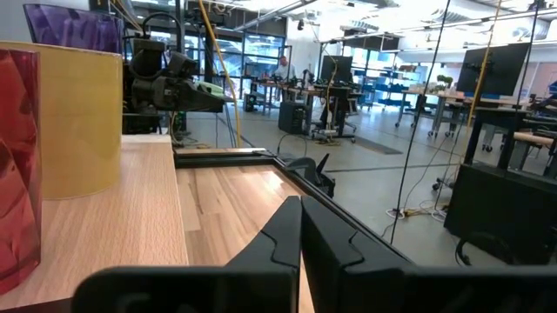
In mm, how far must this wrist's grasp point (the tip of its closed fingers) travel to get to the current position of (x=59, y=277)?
136

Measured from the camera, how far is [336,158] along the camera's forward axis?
4.050 meters

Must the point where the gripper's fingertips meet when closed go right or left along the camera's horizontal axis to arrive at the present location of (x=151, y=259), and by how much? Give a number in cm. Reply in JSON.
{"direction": "left", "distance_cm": 8.4}

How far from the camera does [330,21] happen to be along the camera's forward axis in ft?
17.690

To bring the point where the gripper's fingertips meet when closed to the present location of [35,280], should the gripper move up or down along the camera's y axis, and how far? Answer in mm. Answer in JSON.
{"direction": "down", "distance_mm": 44}

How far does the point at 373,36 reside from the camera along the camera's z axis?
546.4 centimetres

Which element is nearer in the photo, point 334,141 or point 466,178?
point 466,178

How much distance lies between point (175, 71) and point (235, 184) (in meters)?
0.290

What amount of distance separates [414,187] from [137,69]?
11.008ft

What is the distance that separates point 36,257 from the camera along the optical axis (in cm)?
15.3

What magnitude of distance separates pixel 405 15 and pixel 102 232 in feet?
20.398

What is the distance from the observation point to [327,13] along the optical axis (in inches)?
210.49

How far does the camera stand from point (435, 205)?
2843 millimetres

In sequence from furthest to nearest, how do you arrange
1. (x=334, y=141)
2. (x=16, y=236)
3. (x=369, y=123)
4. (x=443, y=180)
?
1. (x=369, y=123)
2. (x=334, y=141)
3. (x=443, y=180)
4. (x=16, y=236)

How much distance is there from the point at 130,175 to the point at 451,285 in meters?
0.307

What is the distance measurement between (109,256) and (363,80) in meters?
5.984

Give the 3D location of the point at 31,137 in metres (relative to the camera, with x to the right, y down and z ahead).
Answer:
(-0.120, -0.010, 0.138)

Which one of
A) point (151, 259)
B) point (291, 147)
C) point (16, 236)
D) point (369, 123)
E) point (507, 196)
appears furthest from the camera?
point (369, 123)

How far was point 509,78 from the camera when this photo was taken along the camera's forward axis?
102.66 inches

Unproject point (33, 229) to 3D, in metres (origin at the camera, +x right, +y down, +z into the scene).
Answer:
(-0.127, 0.037, 0.146)

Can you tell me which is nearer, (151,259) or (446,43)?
(151,259)

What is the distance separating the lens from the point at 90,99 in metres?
0.216

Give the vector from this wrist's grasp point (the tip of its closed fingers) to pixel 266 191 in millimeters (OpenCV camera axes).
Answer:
(-31, 59, 549)

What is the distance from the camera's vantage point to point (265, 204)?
592 mm

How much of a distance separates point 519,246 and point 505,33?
4735mm

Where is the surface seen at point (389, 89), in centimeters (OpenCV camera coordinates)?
(227.5, -137.2, 562.4)

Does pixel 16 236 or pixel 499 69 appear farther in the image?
pixel 499 69
